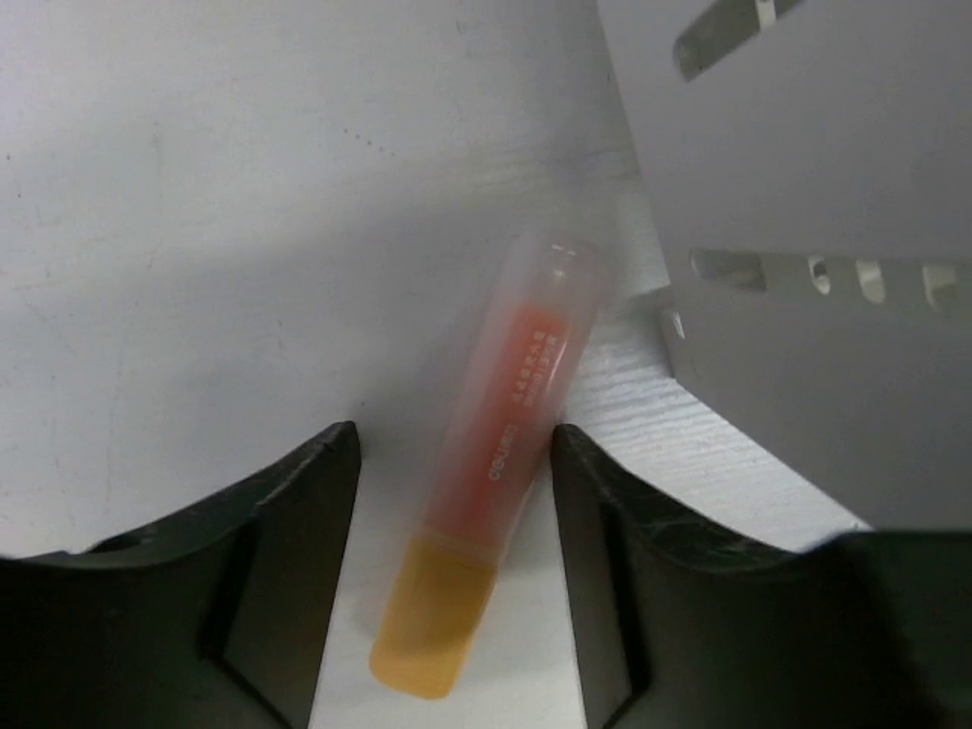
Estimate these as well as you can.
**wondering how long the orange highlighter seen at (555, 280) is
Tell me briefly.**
It's about 12.0 centimeters long.

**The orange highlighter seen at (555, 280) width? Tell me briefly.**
That'd be about 2.3 centimeters.

